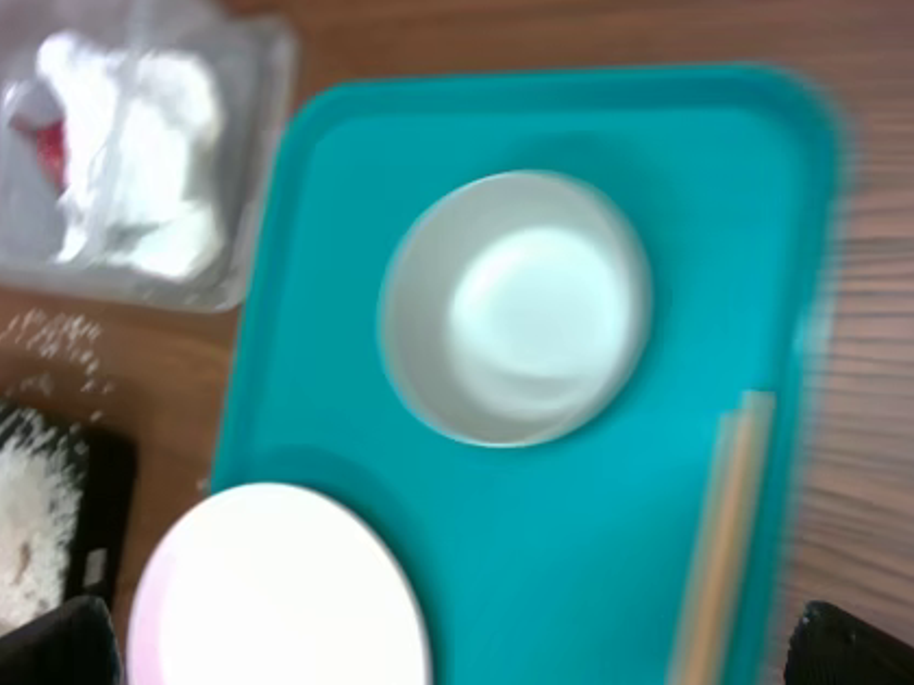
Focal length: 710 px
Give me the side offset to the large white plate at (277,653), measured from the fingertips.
3.8 in to the left
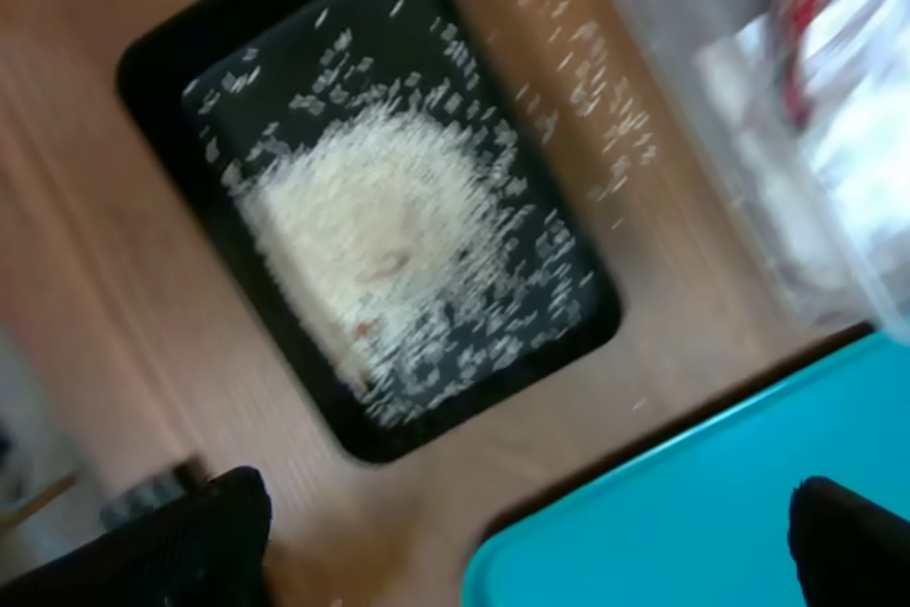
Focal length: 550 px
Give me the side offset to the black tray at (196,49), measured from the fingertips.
7.8 in to the left
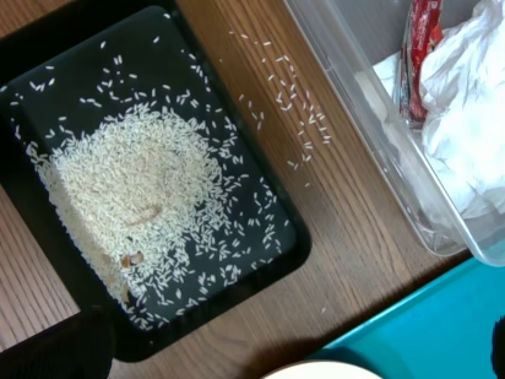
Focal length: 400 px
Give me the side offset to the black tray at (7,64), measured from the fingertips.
9.7 in to the left
